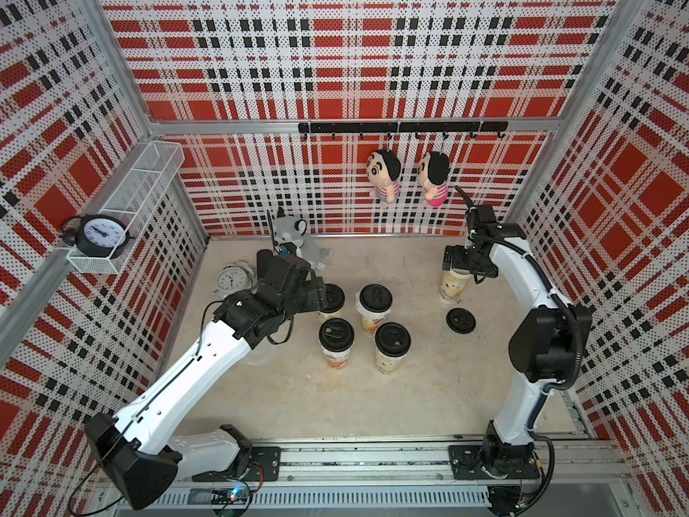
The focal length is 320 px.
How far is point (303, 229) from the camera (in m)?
0.995
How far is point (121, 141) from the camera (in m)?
0.823
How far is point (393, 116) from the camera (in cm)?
91.5
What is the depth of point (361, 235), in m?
1.273
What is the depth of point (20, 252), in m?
0.561
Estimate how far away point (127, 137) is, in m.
0.845
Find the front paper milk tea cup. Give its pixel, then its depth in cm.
(324, 316), 85.0 cm
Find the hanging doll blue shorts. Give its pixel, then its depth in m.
(383, 166), 0.929 m
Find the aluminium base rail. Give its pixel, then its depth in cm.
(383, 477), 74.1 cm
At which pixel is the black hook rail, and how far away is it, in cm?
(473, 128), 90.8 cm
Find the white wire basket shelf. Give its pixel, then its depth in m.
(137, 196), 0.817 m
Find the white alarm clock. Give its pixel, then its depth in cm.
(237, 276), 106.4 cm
